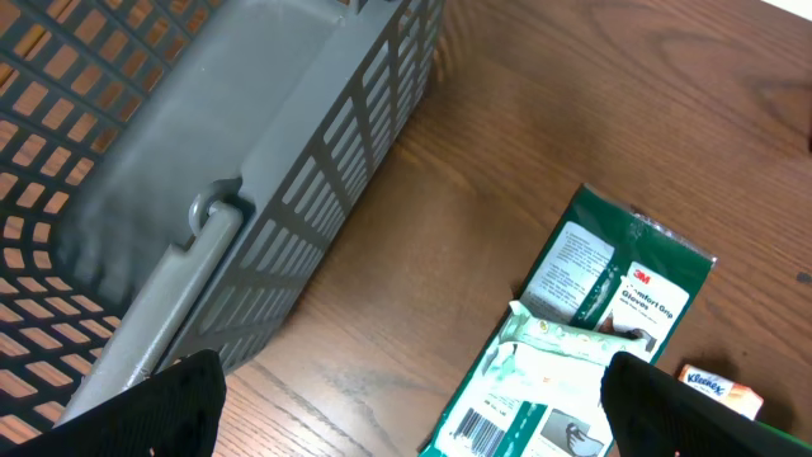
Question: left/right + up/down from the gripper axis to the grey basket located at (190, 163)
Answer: left 21.5 centimetres / down 4.7 centimetres

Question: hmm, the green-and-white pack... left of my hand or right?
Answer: right

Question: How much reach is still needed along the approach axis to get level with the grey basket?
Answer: 31.9 centimetres

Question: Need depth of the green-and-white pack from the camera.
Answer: 38.1 centimetres

